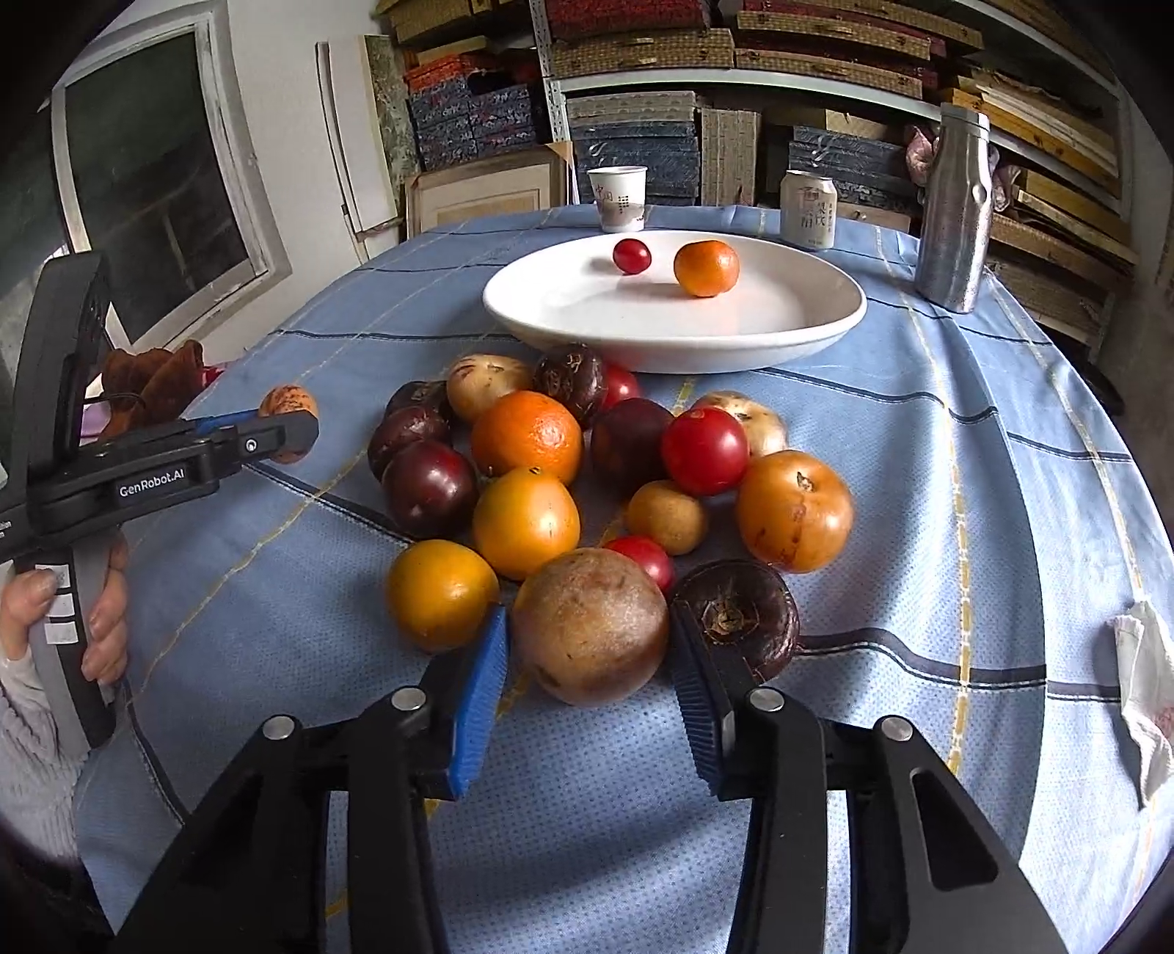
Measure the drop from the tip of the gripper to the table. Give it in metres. ~0.015 m
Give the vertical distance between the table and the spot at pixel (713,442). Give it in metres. ~0.038 m
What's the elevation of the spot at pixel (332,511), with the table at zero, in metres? ~0.000 m
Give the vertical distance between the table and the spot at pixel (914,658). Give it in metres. ~0.000 m
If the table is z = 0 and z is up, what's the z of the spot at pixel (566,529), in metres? ~0.018 m
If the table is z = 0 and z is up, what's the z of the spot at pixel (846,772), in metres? ~0.051 m
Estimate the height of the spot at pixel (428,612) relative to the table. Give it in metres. ~0.024 m
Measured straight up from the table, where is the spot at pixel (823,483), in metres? ~0.030 m
